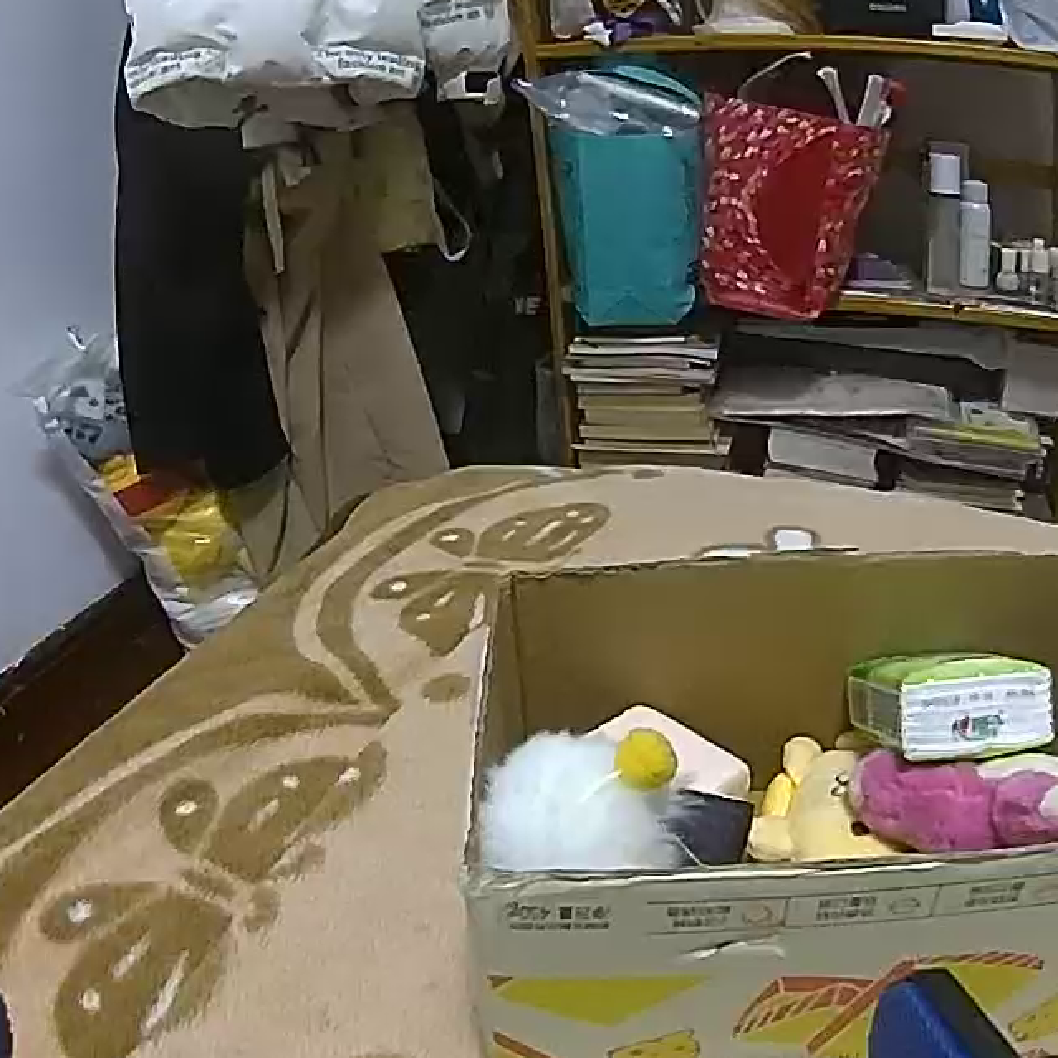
Reading across the image the way English is read, which one comes later, the white fluffy plush at (560, 808) or the pink plush at (1020, 802)?
[a] the pink plush
[b] the white fluffy plush
[a]
If I nudge the yellow plush at (800, 825) closer to the white fluffy plush at (560, 808), which way does it travel in the photo, right or left?
[a] right
[b] left
[b]
Looking through the camera, which side of the yellow plush at (800, 825) does the pink plush at (1020, 802) sit on, left or right?
[a] right
[b] left
[a]
